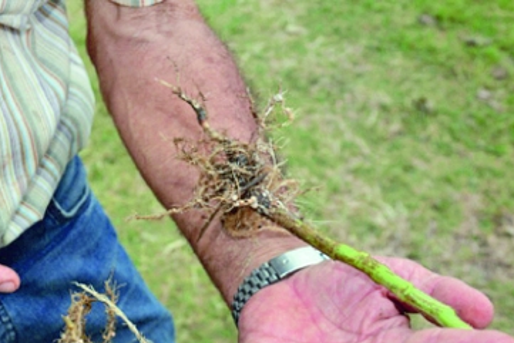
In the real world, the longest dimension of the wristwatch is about 71 mm.
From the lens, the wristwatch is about 810 mm away.
